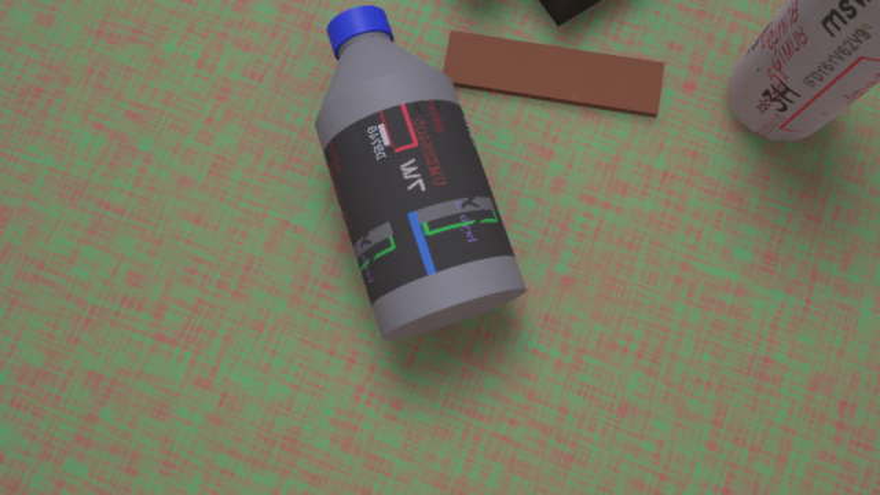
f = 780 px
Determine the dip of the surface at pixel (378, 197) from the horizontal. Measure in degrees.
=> Around 28°.
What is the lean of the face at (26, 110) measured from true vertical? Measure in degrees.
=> Around 90°.
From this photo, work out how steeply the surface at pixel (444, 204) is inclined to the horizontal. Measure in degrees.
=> Around 17°.
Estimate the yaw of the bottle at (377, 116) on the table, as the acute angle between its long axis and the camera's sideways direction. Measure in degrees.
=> Around 72°.
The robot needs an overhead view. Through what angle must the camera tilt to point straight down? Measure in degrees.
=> Around 12°.
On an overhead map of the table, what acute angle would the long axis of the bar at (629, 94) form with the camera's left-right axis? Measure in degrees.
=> Around 10°.
